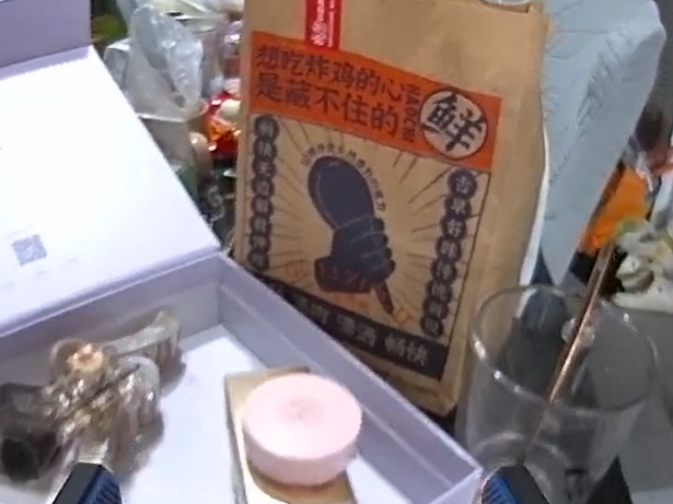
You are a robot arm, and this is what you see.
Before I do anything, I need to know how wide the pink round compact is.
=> My estimate is 1.9 in.
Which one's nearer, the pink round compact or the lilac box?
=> I'd say the pink round compact.
